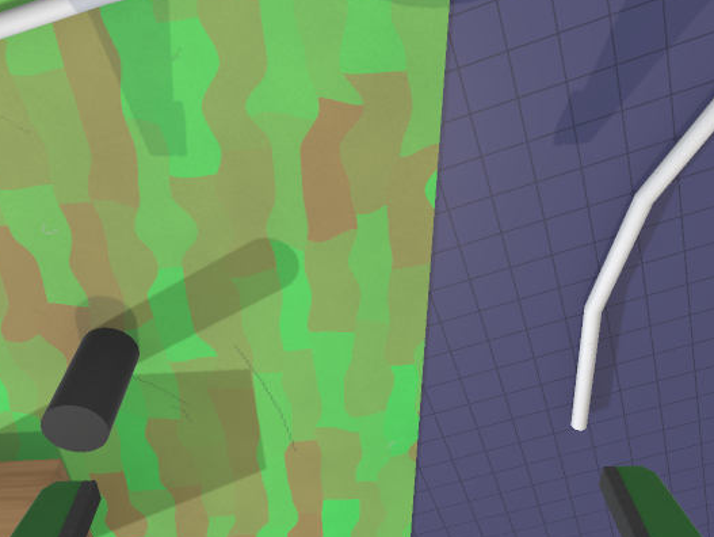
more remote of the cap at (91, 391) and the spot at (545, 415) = the spot at (545, 415)
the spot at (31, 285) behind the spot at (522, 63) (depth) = 0.026 meters
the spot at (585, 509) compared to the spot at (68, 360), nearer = the spot at (68, 360)
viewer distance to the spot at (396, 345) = 0.179 meters
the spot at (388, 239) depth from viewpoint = 0.161 meters
